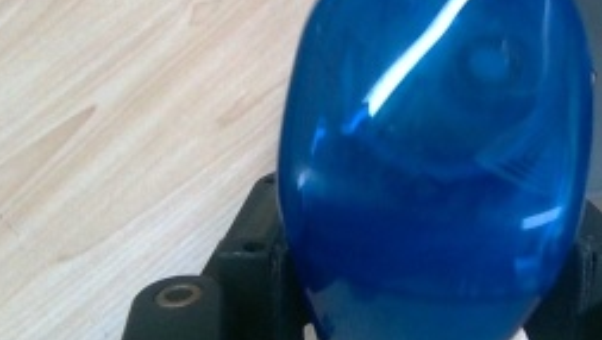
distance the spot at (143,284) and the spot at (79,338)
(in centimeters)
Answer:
Roughly 3 cm.
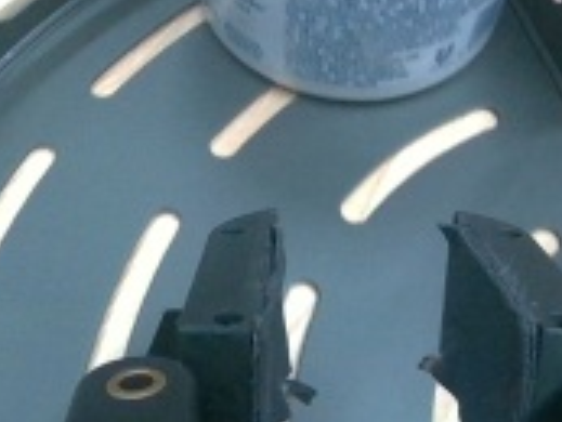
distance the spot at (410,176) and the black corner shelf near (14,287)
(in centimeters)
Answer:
Roughly 11 cm.
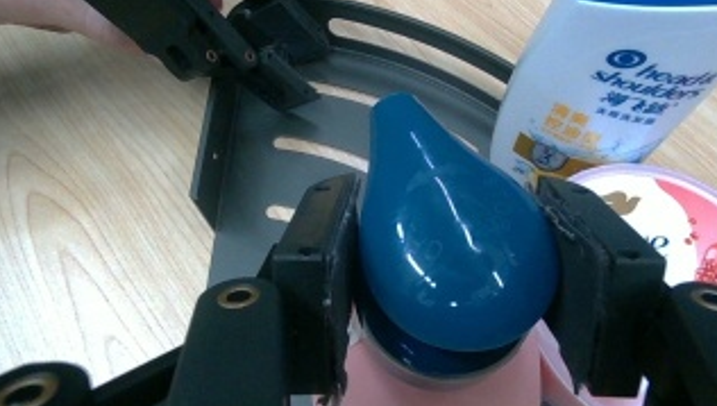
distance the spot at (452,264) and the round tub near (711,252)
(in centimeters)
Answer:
Roughly 13 cm.
